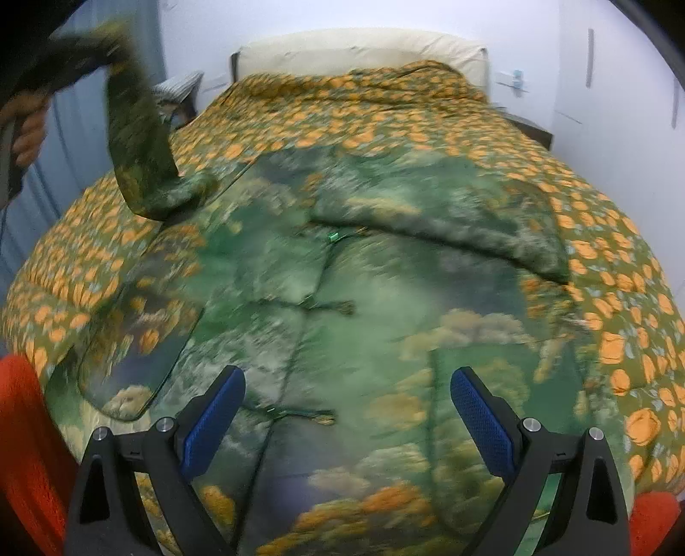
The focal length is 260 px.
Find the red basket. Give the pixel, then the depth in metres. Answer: I can't find the red basket in this picture.
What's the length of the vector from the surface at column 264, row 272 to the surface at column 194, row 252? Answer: 0.107 metres
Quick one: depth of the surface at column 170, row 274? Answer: 0.250 metres
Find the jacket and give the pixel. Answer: column 342, row 325
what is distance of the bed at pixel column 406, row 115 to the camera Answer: 0.751 metres
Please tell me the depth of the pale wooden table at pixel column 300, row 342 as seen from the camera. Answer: I can't answer that: there isn't a pale wooden table in the photo.
